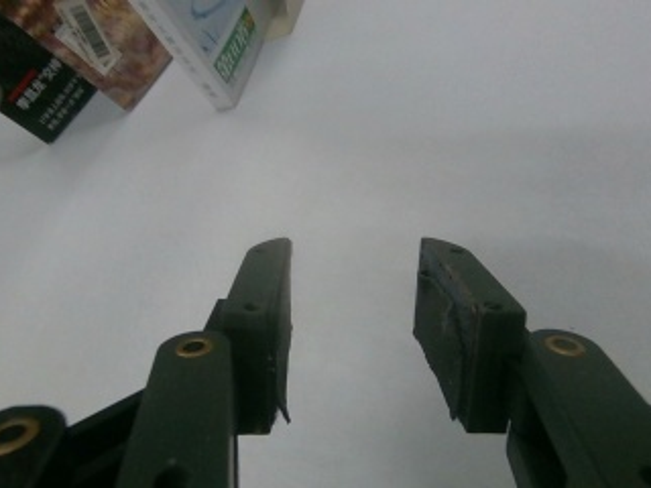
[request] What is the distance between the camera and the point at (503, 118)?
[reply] 17.2 centimeters.
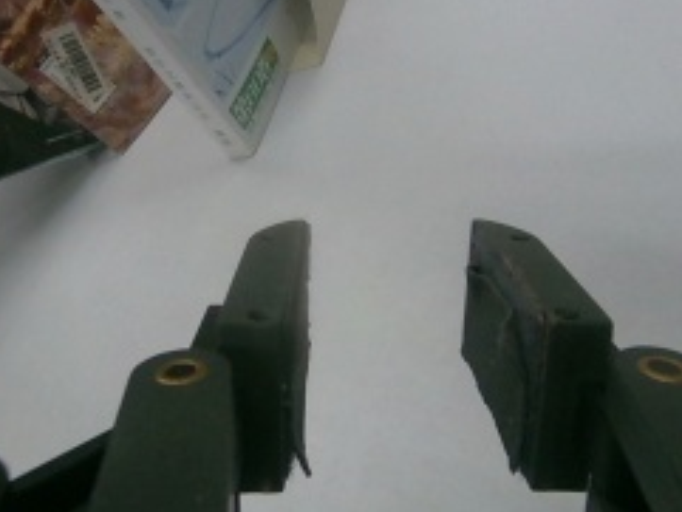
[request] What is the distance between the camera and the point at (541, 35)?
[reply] 24.1 centimeters.
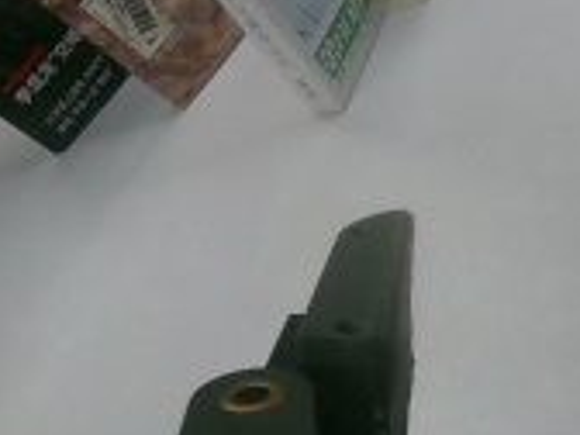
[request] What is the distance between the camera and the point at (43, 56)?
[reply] 41.0 centimeters.
